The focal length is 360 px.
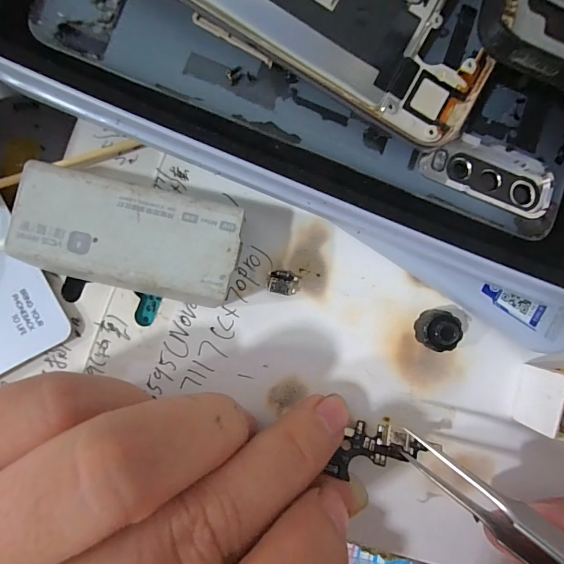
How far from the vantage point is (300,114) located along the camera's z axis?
103 millimetres

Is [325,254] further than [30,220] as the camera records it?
Yes

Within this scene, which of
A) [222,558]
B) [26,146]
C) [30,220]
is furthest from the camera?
[26,146]

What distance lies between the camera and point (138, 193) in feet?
0.318

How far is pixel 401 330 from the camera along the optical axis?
12.2cm

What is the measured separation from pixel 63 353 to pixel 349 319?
0.299 feet

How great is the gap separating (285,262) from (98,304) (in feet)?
0.198

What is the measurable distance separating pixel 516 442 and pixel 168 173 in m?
0.152

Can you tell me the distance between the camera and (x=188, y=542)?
6.8 centimetres

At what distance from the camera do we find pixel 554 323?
0.386 ft

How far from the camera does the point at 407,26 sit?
0.336 feet

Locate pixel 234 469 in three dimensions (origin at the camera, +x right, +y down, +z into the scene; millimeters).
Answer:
(-11, 42, 80)

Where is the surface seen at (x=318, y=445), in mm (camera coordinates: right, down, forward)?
(10, 44, 96)

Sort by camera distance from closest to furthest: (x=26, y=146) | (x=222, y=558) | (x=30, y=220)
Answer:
(x=222, y=558) < (x=30, y=220) < (x=26, y=146)

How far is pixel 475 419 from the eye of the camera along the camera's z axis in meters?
0.126

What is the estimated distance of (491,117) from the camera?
10.9 centimetres

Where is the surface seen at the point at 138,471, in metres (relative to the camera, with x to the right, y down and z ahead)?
(-0.024, 0.032, 0.061)

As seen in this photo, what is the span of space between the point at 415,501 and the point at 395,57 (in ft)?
0.467

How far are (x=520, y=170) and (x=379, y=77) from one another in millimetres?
53

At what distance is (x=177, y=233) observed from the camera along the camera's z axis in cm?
9.7

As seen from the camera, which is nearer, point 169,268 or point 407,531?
point 169,268

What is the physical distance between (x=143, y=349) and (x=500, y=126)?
0.130 metres

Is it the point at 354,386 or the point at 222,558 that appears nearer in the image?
the point at 222,558
